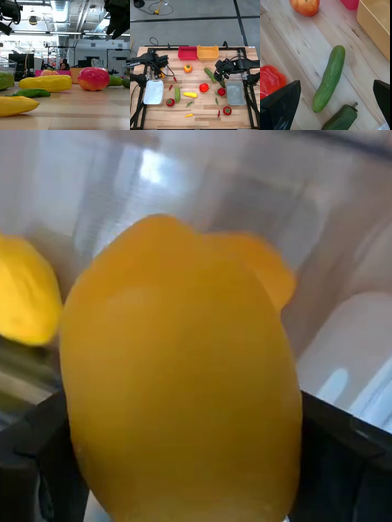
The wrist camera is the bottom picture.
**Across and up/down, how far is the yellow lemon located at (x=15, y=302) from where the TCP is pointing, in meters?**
0.083 metres left, then 0.002 metres up.

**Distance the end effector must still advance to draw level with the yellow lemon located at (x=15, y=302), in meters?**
0.094 metres.

